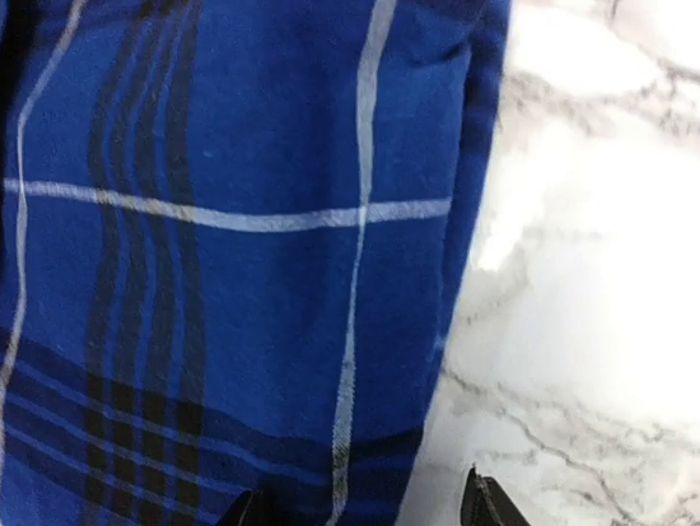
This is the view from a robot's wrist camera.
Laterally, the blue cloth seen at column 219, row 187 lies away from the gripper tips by 3.5 cm left.
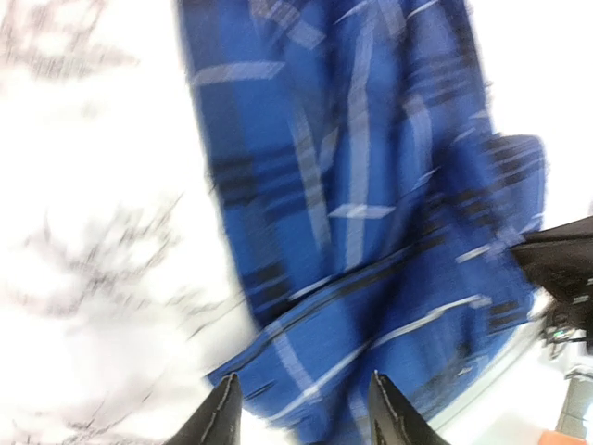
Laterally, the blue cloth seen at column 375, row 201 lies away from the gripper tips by 4.2 cm right.
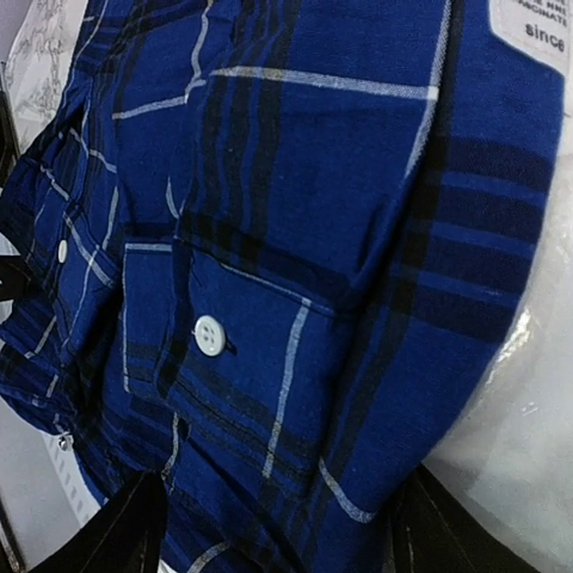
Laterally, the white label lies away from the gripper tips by 5.5 cm right.
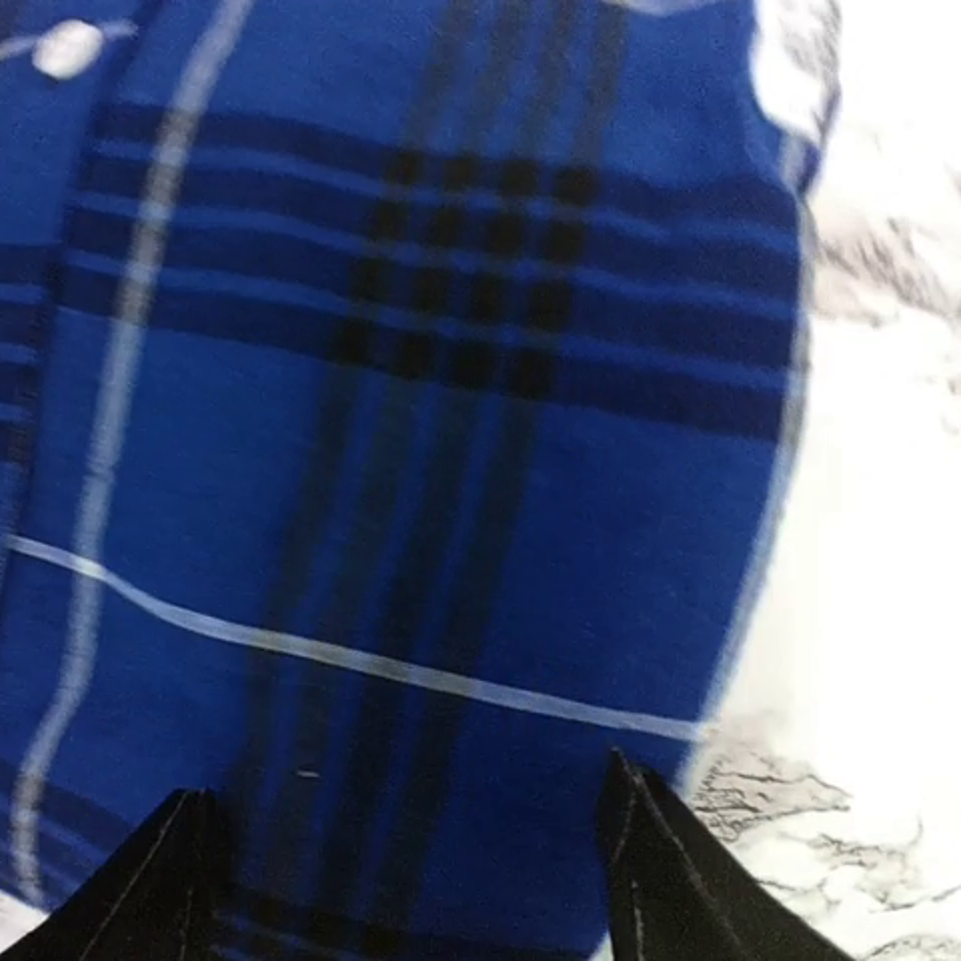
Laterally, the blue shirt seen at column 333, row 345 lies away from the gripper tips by 1.1 cm left.
